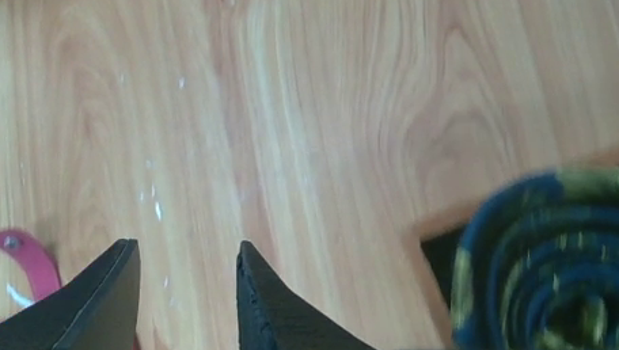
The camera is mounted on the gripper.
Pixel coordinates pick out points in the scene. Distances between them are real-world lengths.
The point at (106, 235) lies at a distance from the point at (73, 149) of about 2 inches.
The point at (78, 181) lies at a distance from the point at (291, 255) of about 5 inches.
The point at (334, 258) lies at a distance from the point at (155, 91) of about 5 inches.
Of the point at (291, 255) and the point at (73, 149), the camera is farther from the point at (73, 149).
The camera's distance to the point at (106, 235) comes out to 12 inches.
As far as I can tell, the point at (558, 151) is 10 inches from the camera.
